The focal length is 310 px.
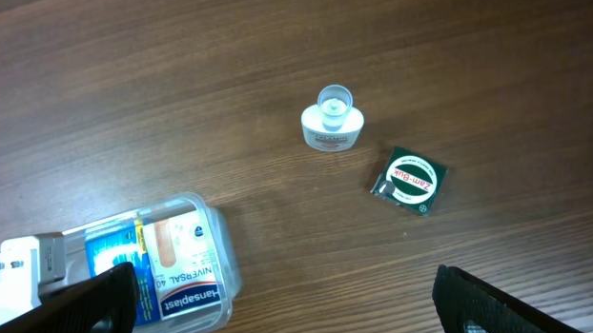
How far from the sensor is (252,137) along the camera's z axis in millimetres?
413

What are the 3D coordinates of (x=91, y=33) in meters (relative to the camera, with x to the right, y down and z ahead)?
(-0.310, -0.201, 0.460)

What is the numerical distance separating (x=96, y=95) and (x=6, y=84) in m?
0.148

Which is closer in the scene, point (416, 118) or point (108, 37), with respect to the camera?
point (416, 118)

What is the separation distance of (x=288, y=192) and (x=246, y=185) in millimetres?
56

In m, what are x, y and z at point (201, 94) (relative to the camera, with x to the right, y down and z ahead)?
(-0.132, -0.101, 0.429)

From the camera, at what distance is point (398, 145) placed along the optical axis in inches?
15.60

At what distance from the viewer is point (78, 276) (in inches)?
15.54

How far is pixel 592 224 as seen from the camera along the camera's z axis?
0.363 m

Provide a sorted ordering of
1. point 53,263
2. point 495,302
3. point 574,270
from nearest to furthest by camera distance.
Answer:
point 495,302
point 53,263
point 574,270

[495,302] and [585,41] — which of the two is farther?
[585,41]

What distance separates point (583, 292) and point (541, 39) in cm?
31.7

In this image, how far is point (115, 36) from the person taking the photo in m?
0.455

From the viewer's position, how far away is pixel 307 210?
390 millimetres

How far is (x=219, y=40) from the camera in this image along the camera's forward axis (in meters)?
0.442

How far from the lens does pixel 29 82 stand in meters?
0.453

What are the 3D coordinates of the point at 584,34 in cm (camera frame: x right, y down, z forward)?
(37.8, -17.3, 40.5)

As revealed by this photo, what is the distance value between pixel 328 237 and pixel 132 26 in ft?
1.373

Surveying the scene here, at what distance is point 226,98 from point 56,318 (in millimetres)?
388

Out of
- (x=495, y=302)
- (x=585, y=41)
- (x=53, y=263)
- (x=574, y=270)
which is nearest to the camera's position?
(x=495, y=302)

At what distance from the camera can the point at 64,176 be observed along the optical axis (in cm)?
42.3

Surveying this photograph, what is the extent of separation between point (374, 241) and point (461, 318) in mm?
303

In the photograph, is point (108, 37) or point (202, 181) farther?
point (108, 37)
